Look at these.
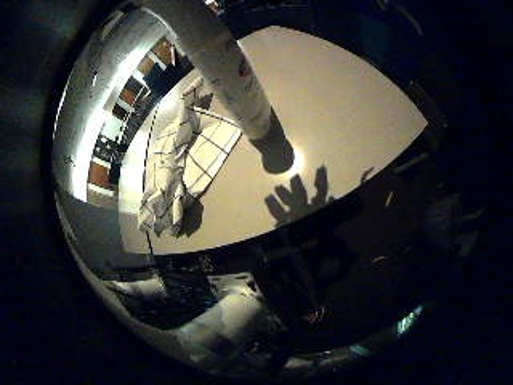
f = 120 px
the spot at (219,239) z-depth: 175 millimeters
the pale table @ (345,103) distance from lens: 184 millimeters
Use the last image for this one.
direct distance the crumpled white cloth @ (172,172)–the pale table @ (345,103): 354 millimeters
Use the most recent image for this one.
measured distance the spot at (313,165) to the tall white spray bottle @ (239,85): 143 millimeters
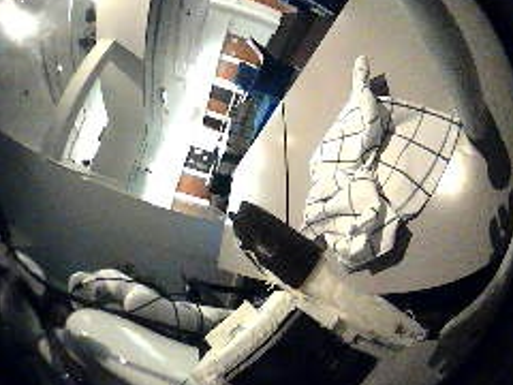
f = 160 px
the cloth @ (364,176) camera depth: 222 millimeters
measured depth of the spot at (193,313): 373 millimeters
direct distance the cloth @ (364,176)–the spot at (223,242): 1063 millimeters
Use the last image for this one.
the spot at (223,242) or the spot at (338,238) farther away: the spot at (223,242)
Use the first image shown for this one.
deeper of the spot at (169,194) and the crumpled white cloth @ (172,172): the crumpled white cloth @ (172,172)
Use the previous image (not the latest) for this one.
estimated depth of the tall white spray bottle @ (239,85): 120 millimeters
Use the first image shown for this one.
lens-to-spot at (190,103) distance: 242 millimeters
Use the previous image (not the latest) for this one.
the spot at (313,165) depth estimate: 170 millimeters
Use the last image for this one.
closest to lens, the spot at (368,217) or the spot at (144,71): the spot at (368,217)
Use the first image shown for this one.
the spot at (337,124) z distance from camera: 178 millimeters
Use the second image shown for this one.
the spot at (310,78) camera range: 550 millimeters
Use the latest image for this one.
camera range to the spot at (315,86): 508 millimeters
